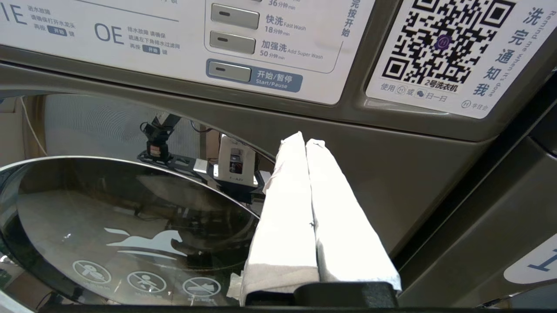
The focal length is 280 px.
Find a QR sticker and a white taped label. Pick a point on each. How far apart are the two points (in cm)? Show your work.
QR sticker: at (447, 34), depth ~ 17.8 cm
White taped label: at (145, 36), depth ~ 17.4 cm
Offset across the image ~ 19.1 cm
Depth offset = 17.8 - 17.4 = 0.4 cm
Distance = sqrt(offset across the image**2 + depth offset**2) = sqrt(19.1**2 + 0.4**2) = 19.1 cm
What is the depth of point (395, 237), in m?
0.324
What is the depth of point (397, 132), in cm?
22.6
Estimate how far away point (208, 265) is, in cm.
38.8
